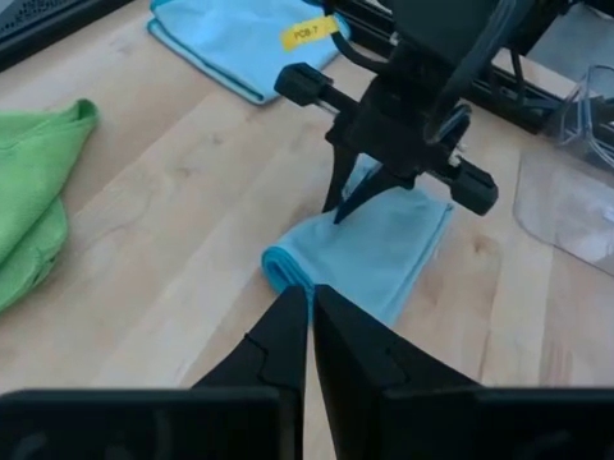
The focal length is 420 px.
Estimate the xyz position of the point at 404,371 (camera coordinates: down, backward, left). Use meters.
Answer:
(0.021, -0.064, -0.015)

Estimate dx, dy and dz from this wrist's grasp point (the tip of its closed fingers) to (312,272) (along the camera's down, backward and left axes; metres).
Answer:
(0.014, -0.221, -0.003)

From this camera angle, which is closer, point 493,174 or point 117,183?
point 117,183

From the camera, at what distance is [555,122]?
19.30 inches

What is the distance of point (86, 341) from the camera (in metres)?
0.26

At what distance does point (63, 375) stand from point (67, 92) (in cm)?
26.4

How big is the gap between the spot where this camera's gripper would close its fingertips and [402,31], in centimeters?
17.2

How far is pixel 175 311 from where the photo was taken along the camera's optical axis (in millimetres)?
285

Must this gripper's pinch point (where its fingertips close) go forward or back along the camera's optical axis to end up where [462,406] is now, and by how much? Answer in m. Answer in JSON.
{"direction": "back", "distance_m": 0.070}

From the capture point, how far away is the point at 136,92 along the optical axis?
393 millimetres

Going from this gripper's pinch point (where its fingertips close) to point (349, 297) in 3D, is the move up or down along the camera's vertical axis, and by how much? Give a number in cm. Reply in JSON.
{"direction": "down", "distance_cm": 3.3}

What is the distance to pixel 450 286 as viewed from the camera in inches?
14.46

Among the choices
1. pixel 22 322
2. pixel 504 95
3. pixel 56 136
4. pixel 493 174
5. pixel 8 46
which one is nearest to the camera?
pixel 22 322

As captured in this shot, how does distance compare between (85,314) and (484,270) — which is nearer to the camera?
(85,314)

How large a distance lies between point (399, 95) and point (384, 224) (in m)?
0.13

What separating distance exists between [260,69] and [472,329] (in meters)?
0.33

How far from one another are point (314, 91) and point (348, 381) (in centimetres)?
27.5

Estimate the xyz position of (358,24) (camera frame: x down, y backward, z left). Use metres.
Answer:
(-0.269, -0.549, -0.066)

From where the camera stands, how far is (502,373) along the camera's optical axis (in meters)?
0.33

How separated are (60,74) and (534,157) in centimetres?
52.4

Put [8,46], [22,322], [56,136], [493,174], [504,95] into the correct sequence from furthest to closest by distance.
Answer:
[504,95] → [493,174] → [8,46] → [56,136] → [22,322]

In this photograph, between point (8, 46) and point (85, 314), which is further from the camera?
point (8, 46)

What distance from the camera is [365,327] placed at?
3.14 inches

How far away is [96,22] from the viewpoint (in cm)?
43.4

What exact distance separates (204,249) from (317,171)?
0.14 m

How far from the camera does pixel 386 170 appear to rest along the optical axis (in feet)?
1.05

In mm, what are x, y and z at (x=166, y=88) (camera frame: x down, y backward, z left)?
(-142, -407, 142)
